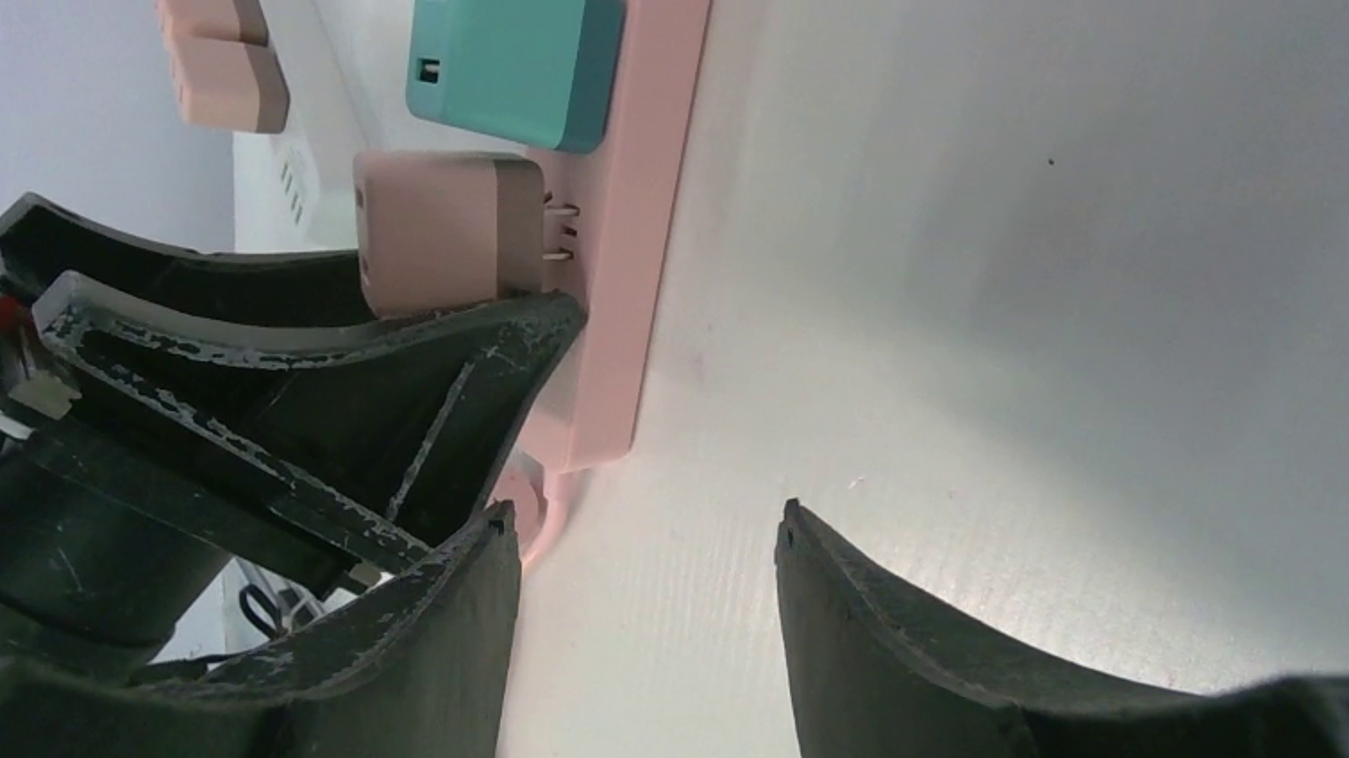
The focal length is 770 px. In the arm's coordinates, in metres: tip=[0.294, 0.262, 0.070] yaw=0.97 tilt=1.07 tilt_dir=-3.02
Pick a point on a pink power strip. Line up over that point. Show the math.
Pink power strip: at (615, 183)
Going straight down, the gripper lands at: (851, 469)
Offset right in the picture ~ -0.062 m
Offset up in the picture ~ 0.073 m
Picture right, in the arm's axes = (cos(yaw), sin(yaw)) = (cos(0.97), sin(0.97)) = (0.565, 0.825)
Picture up, in the arm's axes = (-sin(yaw), cos(yaw)) = (-0.825, 0.565)
Move = offset right * picture right + offset up * picture up = -0.062 * (0.565, 0.825) + 0.073 * (-0.825, 0.565) = (-0.095, -0.010) m
Goal = tip + move = (0.294, 0.262) + (-0.095, -0.010) = (0.199, 0.252) m
Distance to move = sqrt((-0.095)**2 + (-0.010)**2) = 0.096 m
Lined up to begin with (within 0.02 m)? 0.096 >= 0.02, so no
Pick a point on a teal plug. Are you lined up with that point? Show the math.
Teal plug: at (510, 58)
Going straight down, the gripper lands at: (851, 469)
Offset right in the picture ~ -0.059 m
Offset up in the picture ~ 0.098 m
Picture right, in the arm's axes = (cos(yaw), sin(yaw)) = (cos(0.97), sin(0.97)) = (0.565, 0.825)
Picture up, in the arm's axes = (-sin(yaw), cos(yaw)) = (-0.825, 0.565)
Move = offset right * picture right + offset up * picture up = -0.059 * (0.565, 0.825) + 0.098 * (-0.825, 0.565) = (-0.114, 0.007) m
Goal = tip + move = (0.294, 0.262) + (-0.114, 0.007) = (0.180, 0.269) m
Distance to move = sqrt((-0.114)**2 + 0.007**2) = 0.114 m
Lined up (within 0.02 m)? 0.114 >= 0.02, so no
